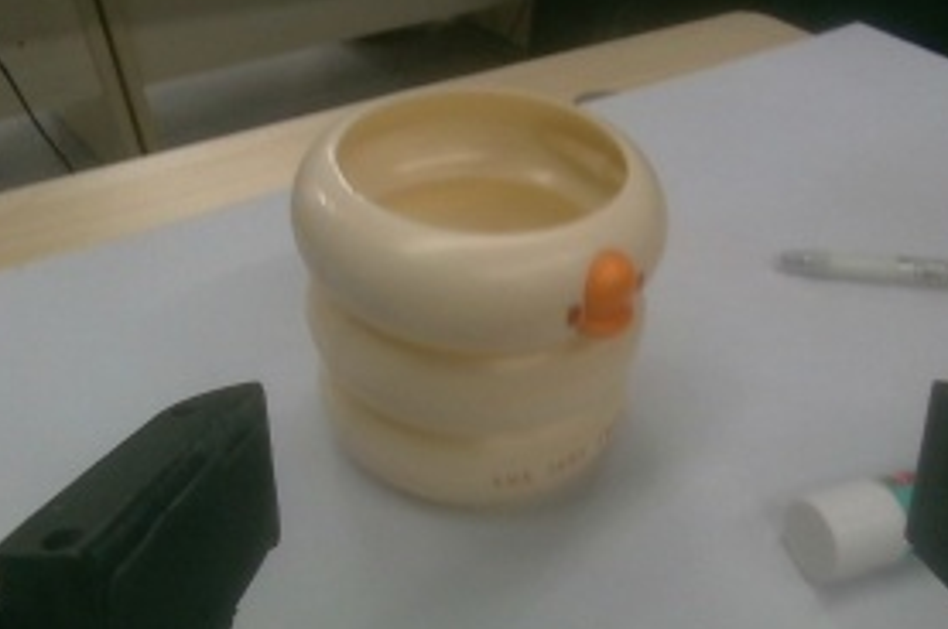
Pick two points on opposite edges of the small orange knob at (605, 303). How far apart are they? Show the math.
Physical size ≈ 2.1 cm
Edge pixels: (591, 337), (625, 258)
Size in the image = √((625 - 591)² + (337 - 258)²) = 86 px
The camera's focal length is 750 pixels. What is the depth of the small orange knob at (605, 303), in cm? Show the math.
Distance from the camera = focal length · physical size / size in the image = 750 · 2.1 / 86 = 18.3 cm
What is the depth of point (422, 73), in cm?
196.3
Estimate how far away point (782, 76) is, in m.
0.49
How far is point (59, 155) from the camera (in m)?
1.56
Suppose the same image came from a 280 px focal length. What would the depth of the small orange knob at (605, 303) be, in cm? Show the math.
Distance from the camera = focal length · physical size / size in the image = 280 · 2.1 / 86 = 6.8 cm
